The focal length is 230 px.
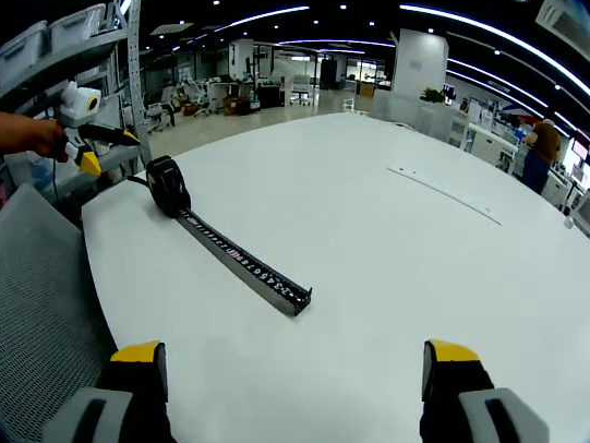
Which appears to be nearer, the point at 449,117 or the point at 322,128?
the point at 322,128

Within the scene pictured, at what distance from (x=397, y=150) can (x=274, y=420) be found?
0.71 metres

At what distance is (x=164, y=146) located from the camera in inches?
117.10

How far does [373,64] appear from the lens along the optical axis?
192.32 inches

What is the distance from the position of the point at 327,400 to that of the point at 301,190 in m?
0.33

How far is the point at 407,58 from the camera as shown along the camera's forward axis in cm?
405.8

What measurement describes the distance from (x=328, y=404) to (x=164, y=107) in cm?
519.3

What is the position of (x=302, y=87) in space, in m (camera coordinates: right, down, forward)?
(0.189, -3.459, 5.243)

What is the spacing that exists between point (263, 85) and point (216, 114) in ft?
4.04

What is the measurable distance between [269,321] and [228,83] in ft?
17.53

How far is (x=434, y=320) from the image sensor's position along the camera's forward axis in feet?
0.66

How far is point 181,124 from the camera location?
3980mm

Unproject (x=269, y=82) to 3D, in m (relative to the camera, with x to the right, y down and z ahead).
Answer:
(-0.598, -3.340, 4.782)

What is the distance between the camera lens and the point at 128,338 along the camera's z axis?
0.17 metres

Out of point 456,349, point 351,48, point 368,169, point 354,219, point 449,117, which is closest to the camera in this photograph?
point 456,349

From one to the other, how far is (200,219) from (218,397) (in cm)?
23.7

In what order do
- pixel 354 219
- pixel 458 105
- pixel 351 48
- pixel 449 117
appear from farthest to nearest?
pixel 351 48
pixel 458 105
pixel 449 117
pixel 354 219

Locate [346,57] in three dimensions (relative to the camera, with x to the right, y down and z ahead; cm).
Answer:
(138.7, -457.0, 508.6)

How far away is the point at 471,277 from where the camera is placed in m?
0.24

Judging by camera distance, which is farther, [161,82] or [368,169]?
[161,82]

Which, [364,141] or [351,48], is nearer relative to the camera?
[364,141]

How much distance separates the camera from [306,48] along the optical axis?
16.640ft

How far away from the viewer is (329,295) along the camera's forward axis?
0.23 m
